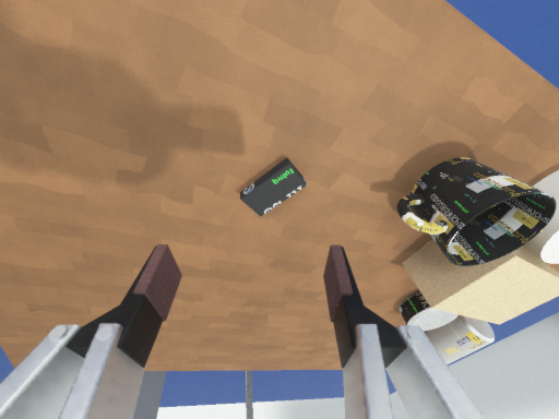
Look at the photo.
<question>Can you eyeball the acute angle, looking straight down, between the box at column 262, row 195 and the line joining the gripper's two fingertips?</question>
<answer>around 37 deg</answer>
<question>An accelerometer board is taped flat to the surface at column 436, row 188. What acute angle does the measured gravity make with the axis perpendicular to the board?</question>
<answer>around 85 deg</answer>
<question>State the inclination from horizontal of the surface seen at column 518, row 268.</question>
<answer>around 0 deg</answer>
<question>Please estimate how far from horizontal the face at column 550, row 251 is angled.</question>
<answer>around 0 deg</answer>
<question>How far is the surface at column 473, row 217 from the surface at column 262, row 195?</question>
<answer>around 0.16 m</answer>
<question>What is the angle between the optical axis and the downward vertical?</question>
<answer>around 40 deg</answer>
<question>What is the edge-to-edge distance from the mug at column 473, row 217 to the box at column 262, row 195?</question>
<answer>around 0.09 m</answer>
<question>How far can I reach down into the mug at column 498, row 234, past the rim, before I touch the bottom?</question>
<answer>around 0.07 m</answer>
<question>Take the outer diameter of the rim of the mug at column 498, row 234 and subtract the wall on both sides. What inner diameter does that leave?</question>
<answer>around 0.08 m</answer>
